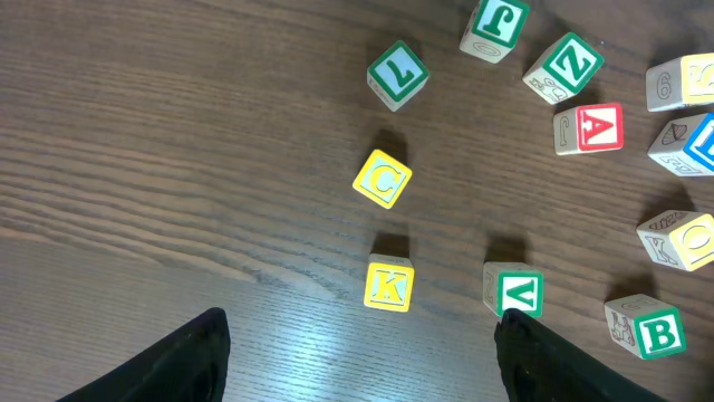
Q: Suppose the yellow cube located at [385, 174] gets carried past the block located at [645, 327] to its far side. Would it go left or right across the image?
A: Right
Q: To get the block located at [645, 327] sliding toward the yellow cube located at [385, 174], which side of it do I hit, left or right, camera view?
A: Right
